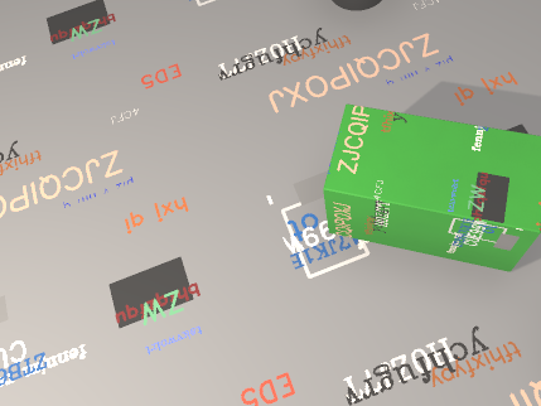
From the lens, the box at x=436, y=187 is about 0.360 m away.
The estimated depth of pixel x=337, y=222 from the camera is 0.416 m.
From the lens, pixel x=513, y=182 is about 0.354 m away.
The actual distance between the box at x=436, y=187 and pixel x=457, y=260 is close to 0.083 m.
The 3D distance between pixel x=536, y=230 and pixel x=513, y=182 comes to 0.032 m.
